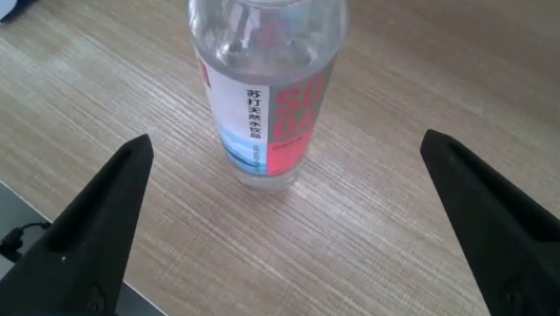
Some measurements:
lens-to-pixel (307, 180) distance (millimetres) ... 260
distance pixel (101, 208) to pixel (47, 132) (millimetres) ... 236
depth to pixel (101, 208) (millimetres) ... 87
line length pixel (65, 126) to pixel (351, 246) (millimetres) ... 245
